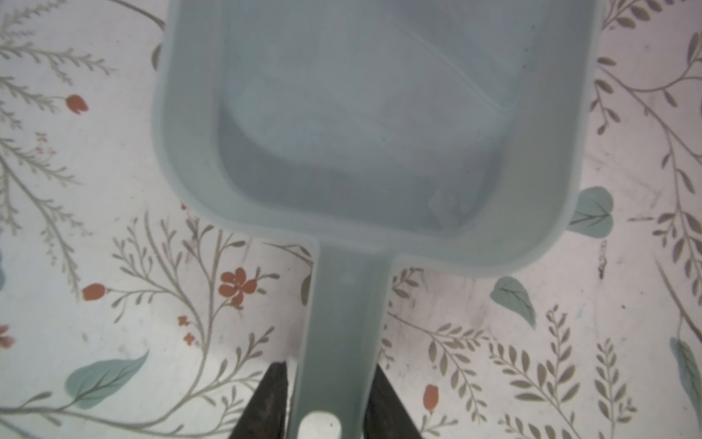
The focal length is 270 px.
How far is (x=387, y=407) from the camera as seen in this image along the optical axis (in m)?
0.072

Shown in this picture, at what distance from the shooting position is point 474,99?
0.340 ft

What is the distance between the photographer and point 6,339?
8.7 cm

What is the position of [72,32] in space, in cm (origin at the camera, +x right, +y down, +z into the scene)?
(-9.6, -6.1, 8.5)

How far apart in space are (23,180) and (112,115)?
3.8 centimetres

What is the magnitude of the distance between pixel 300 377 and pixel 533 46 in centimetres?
13.0

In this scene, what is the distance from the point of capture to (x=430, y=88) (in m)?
0.101

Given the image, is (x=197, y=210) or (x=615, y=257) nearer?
(x=197, y=210)

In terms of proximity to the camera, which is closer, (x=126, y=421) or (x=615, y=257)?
(x=126, y=421)

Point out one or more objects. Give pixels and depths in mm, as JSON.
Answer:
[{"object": "pale blue dustpan", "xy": [378, 127], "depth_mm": 100}]

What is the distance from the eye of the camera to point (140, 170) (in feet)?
0.297

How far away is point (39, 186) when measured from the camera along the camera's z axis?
86mm

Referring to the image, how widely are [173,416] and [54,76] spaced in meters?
0.123

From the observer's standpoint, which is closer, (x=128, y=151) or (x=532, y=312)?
(x=128, y=151)

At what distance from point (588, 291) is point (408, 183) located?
0.271ft

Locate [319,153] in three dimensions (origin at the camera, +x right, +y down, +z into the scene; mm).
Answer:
(-12, -22, 98)

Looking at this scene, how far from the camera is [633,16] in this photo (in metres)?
0.111

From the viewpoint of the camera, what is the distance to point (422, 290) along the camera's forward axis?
0.107 meters
